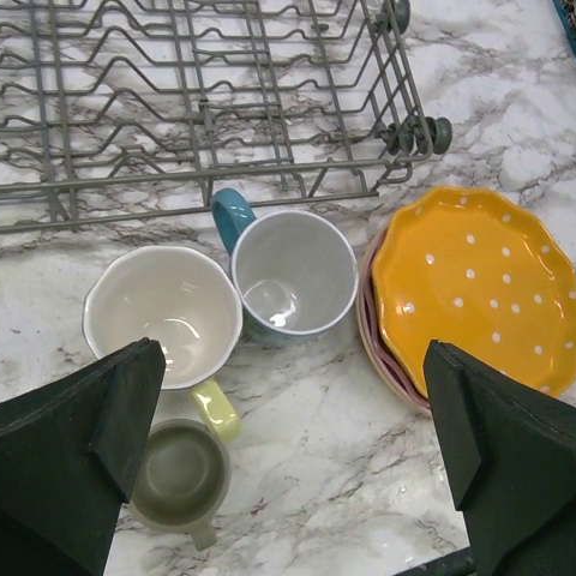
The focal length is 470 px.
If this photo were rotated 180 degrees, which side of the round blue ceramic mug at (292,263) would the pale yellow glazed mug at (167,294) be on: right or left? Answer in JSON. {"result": "right"}
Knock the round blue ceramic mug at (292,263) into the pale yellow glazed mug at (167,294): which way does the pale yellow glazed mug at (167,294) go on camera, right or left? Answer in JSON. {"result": "left"}
